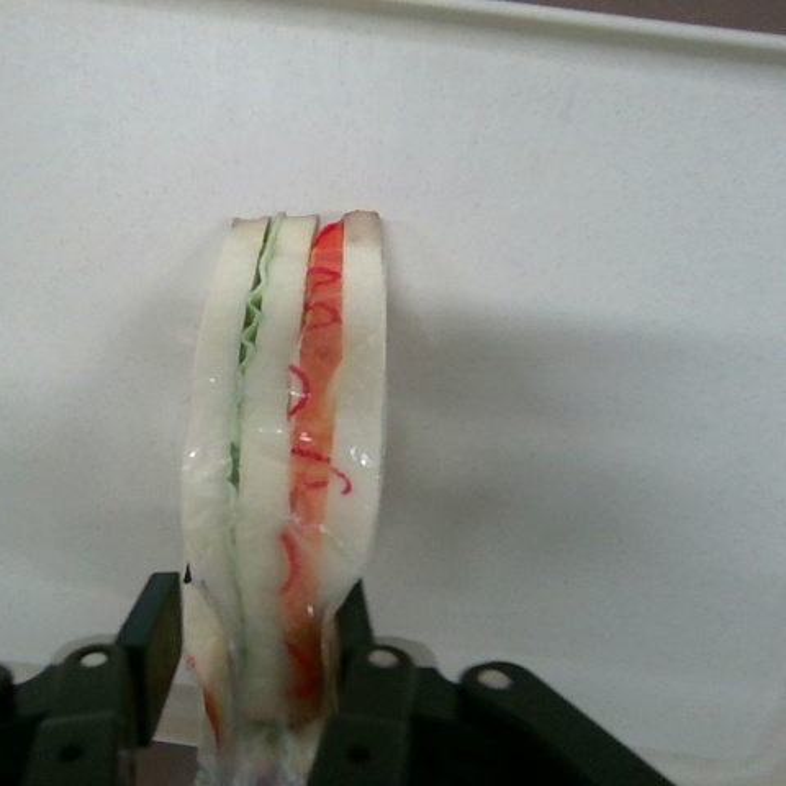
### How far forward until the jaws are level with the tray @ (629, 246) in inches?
1.8

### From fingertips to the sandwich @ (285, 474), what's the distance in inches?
1.7

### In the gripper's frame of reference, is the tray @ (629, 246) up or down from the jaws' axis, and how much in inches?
3.7 up

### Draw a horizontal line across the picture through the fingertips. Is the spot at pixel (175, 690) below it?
yes

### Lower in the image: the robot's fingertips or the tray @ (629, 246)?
the robot's fingertips

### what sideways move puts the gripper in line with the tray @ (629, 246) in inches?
4.4 right

